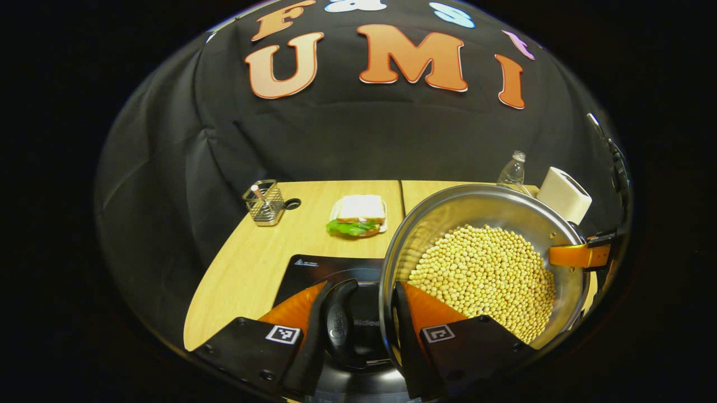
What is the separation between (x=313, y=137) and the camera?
20.69 inches

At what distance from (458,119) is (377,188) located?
36.5 cm

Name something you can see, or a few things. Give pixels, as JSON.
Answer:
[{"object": "induction cooktop", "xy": [313, 268]}]

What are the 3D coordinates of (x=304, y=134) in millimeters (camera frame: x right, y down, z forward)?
(-173, -253, 517)

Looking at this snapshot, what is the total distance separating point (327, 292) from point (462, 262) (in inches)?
6.02

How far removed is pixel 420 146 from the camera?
50.8 cm

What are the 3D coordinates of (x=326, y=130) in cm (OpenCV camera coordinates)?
(-9.7, -25.8, 50.5)

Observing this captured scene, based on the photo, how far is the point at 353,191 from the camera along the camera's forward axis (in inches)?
21.95

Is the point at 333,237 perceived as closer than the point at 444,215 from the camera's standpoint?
No

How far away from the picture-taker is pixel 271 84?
378 mm

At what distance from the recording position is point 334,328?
0.077 m

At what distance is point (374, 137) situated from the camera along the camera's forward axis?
1.682 feet

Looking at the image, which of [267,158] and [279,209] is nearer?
[279,209]

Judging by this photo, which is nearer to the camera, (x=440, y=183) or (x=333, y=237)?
(x=333, y=237)

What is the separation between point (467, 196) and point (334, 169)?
0.502 metres

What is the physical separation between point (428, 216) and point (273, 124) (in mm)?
569

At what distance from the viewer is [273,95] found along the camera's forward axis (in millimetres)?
412

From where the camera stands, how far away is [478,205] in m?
0.185
